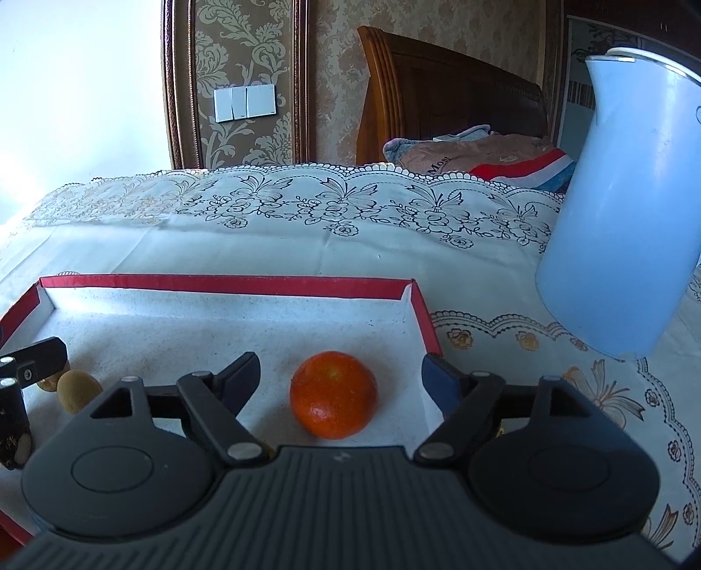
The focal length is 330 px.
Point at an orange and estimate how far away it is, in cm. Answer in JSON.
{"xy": [333, 395], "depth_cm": 13.8}
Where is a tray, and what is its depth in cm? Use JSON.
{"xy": [228, 284], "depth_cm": 20.7}
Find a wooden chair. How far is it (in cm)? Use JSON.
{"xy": [443, 88], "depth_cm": 110.1}
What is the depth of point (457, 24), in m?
1.106
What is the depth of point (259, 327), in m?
0.209
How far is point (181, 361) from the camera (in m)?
0.183
